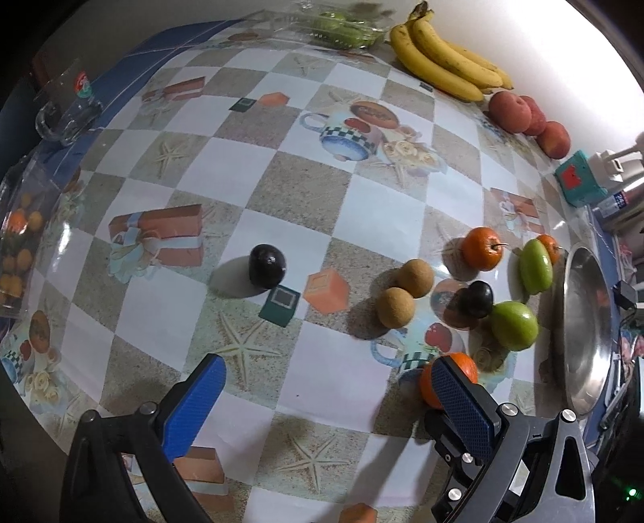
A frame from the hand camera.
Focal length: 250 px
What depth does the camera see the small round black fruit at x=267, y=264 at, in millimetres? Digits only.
137
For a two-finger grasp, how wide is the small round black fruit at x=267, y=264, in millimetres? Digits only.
22
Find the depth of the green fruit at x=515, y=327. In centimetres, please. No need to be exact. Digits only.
15
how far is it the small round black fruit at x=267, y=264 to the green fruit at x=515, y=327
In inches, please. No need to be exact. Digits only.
7
